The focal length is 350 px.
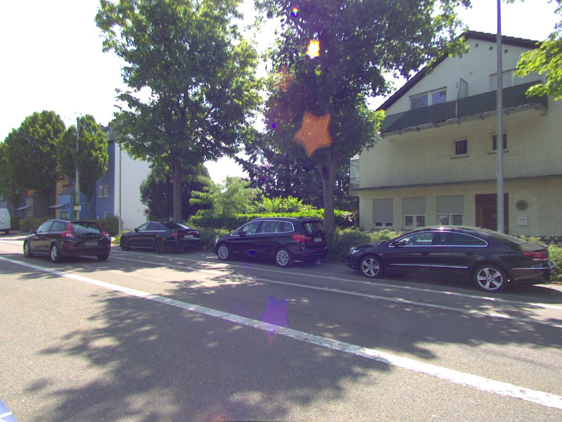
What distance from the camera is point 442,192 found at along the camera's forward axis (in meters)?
18.4

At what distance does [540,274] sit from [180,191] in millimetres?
16942

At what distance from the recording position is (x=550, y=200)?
15.5 meters

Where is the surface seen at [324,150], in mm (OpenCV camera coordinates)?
(1586, -2174, 13105)

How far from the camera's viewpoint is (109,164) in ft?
113

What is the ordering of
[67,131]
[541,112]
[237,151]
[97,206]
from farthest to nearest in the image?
[97,206] → [67,131] → [237,151] → [541,112]

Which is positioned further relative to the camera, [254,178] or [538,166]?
[254,178]

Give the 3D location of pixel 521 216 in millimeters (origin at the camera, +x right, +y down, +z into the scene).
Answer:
(10288, 229, 15941)

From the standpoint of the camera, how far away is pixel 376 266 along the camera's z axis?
9618mm

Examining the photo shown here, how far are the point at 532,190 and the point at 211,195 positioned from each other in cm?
1763

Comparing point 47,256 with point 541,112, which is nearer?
point 47,256

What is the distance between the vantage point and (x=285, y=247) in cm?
1159

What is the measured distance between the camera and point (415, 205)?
19.4 m

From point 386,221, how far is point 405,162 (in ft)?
10.9

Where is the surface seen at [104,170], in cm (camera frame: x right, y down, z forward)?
(-1663, -373, 3178)

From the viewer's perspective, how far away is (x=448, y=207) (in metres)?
18.3

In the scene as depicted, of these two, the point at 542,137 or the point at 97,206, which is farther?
the point at 97,206

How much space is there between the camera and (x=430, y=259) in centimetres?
874

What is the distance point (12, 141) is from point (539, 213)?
4594 cm

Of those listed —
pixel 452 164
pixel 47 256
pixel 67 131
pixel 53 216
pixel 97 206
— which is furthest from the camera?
pixel 53 216

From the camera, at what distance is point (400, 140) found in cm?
2008

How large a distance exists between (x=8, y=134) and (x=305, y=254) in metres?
41.0

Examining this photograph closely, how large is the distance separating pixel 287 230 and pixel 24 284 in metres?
7.25
